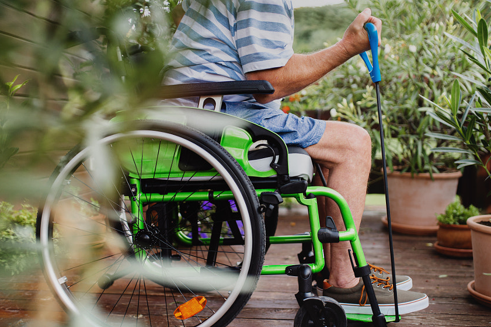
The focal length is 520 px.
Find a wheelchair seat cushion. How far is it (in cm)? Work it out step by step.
Pixel: (293, 162)
Edges: (249, 155), (313, 167)
Size in the image = √((313 - 249)² + (167 - 155)²) = 65 px
Real size ≈ 17.7 cm
Distance = focal length · real size / size in the image = 520 · 17.7 / 65 = 141.6 cm
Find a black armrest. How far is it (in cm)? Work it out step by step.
Pixel: (216, 89)
Edges: (159, 92), (272, 86)
Size in the image = √((272 - 159)² + (92 - 86)²) = 113 px
Real size ≈ 27.8 cm
Distance = focal length · real size / size in the image = 520 · 27.8 / 113 = 127.9 cm
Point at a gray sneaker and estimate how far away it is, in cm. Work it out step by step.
Pixel: (383, 295)
Edges: (323, 294), (428, 302)
Size in the image = √((428 - 323)² + (302 - 294)²) = 105 px
Real size ≈ 31.0 cm
Distance = focal length · real size / size in the image = 520 · 31.0 / 105 = 153.5 cm
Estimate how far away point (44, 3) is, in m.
0.554
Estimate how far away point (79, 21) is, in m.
0.560
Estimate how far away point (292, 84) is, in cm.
141.7
